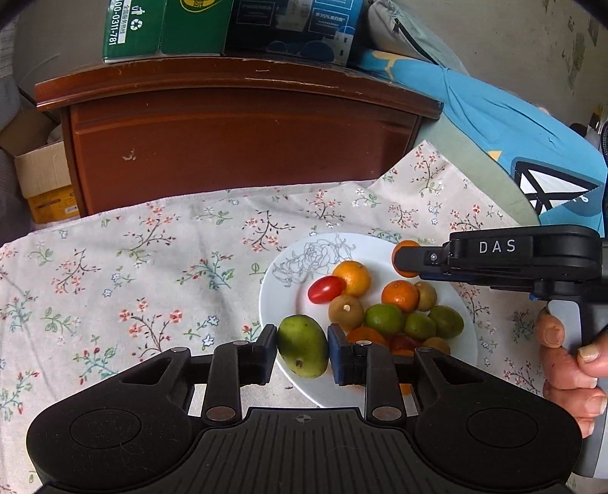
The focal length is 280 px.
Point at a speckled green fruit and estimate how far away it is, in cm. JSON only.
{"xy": [303, 347], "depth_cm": 13.3}
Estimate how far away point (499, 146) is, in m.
0.266
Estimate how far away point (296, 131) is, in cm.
29.3
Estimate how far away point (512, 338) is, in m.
0.249
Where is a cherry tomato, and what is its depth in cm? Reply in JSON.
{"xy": [326, 288], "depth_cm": 22.2}
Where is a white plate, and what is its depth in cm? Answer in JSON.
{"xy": [311, 258], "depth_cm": 26.2}
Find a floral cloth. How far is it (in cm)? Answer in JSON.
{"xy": [98, 294], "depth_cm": 19.3}
